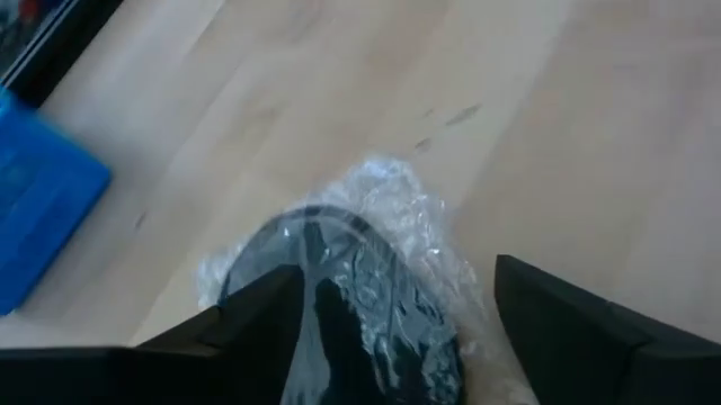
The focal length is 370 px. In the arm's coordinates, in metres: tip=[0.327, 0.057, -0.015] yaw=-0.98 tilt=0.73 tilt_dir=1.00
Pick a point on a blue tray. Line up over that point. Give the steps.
Blue tray: at (53, 178)
Where the gripper would land: (397, 270)
Error right in the picture ≈ -0.167 m
Error up in the picture ≈ 0.052 m
Picture right, in the arm's axes = (cos(yaw), sin(yaw)) = (cos(-0.98), sin(-0.98)) = (0.557, -0.830)
Picture up, in the arm's axes = (-sin(yaw), cos(yaw)) = (0.830, 0.557)
Move = error right · picture right + error up · picture up = -0.167 · (0.557, -0.830) + 0.052 · (0.830, 0.557) = (-0.050, 0.168) m
New position = tip + move = (0.327, 0.057) + (-0.050, 0.168) = (0.277, 0.225) m
Length of the move = √((-0.050)² + 0.168²) = 0.175 m
Lined up before the move (within 0.02 m)? 0.175 ≥ 0.02, so no
